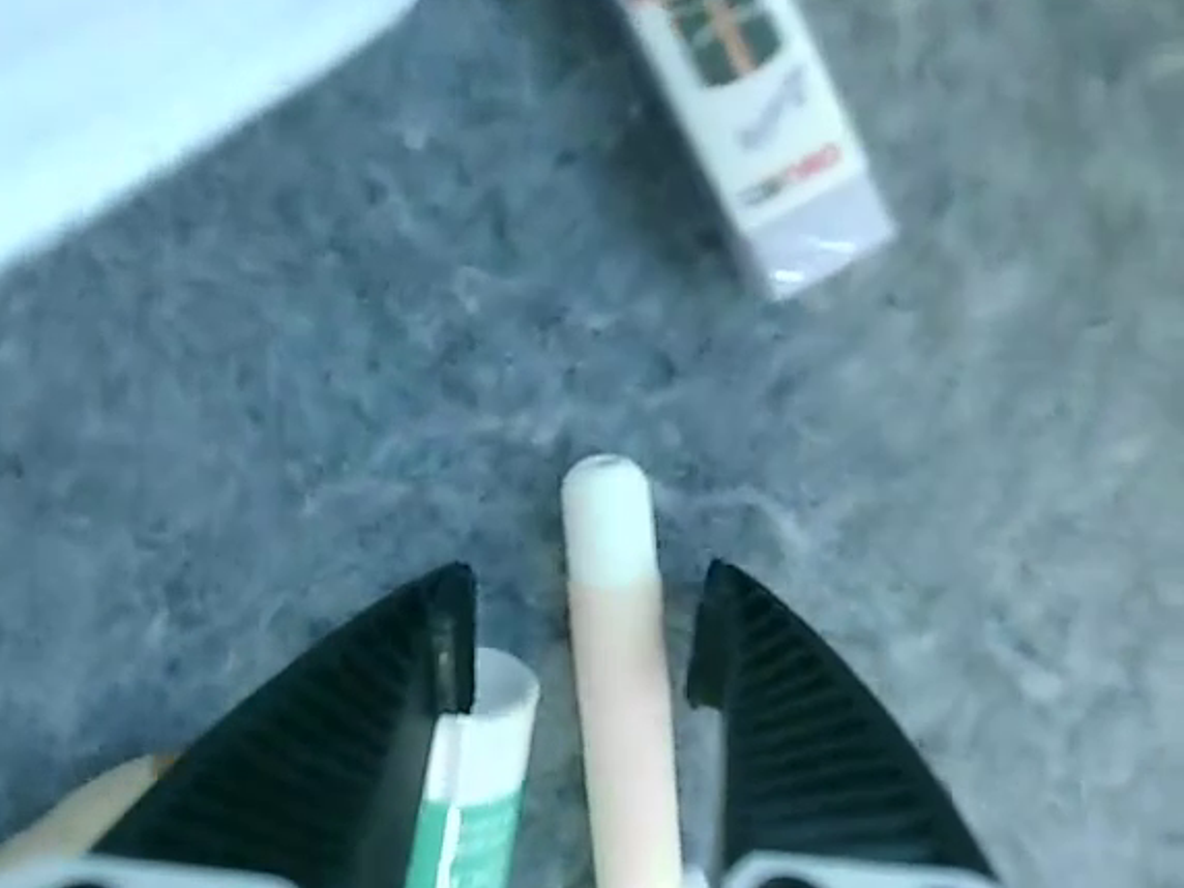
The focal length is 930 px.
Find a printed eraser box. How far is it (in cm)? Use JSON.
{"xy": [740, 94], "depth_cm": 9.8}
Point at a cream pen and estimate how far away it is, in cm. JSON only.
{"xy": [615, 750], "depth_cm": 12.1}
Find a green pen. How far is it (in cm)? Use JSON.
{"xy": [477, 800], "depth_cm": 11.6}
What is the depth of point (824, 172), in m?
0.100
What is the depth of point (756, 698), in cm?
9.8
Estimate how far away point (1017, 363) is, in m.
0.120
